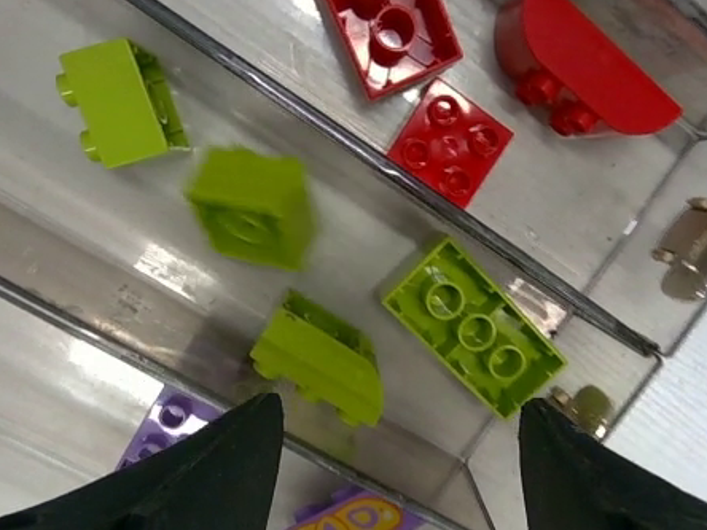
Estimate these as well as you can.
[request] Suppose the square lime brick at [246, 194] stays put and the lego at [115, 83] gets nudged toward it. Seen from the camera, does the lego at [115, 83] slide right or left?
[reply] right
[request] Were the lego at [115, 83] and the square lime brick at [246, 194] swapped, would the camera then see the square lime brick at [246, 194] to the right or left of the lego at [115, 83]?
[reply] left
